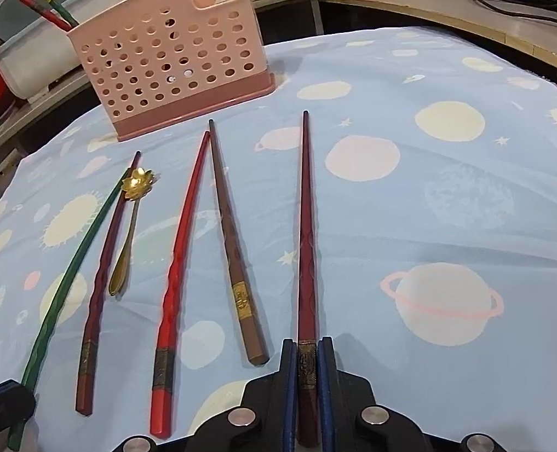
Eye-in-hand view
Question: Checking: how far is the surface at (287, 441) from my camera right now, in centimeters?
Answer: Approximately 6.4 cm

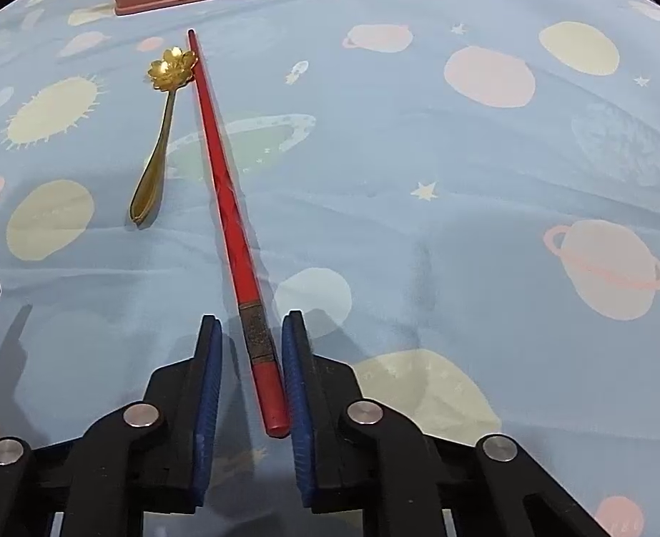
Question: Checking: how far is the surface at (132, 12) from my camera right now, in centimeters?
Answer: Approximately 27.5 cm

